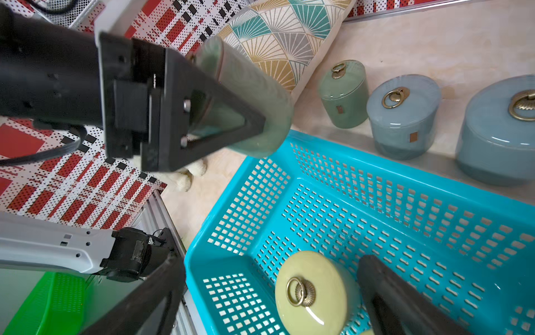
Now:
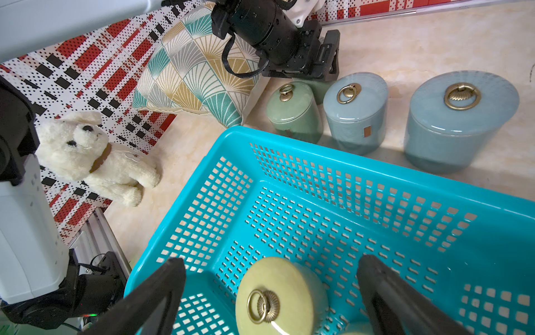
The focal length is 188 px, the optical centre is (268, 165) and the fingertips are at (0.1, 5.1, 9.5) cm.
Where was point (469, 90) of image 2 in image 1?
out of view
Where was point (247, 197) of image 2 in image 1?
[284, 192]
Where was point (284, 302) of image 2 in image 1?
[320, 292]
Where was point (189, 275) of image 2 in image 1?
[232, 257]
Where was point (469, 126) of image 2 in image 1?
out of view
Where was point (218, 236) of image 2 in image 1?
[258, 225]
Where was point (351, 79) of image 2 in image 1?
[399, 82]
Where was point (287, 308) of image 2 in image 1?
[322, 298]
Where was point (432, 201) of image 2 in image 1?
[482, 217]
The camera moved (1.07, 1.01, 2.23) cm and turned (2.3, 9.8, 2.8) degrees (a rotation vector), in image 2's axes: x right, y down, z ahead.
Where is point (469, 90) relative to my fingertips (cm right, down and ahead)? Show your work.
Same point in image 1: out of view, so can't triangulate
Depth ≈ 18.2 cm
Right of the camera ≈ 19.6 cm
Down from the camera ≈ -6.8 cm
From the fingertips = (right, down, depth) − fingertips = (19.6, -6.8, 18.2) − (0.1, 5.1, 9.5) = (19.5, -11.9, 8.7) cm
Between the fingers? no
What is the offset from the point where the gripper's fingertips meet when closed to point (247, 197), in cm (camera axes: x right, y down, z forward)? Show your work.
Same point in image 1: (284, 192)
Lens distortion: small
Corrected for the turn = (284, 192) rotated by (-2.3, -9.8, -2.8) degrees = (253, 200)
Disparity in x = 253 − 247 = 6 px, too small to triangulate
Depth ≈ 34.8 cm
Right of the camera ≈ -4.0 cm
Down from the camera ≈ 5.6 cm
From the fingertips = (right, down, depth) − fingertips = (-4.0, 5.6, 34.8) − (0.1, 5.1, 9.5) = (-4.1, 0.5, 25.3) cm
Between the fingers? no
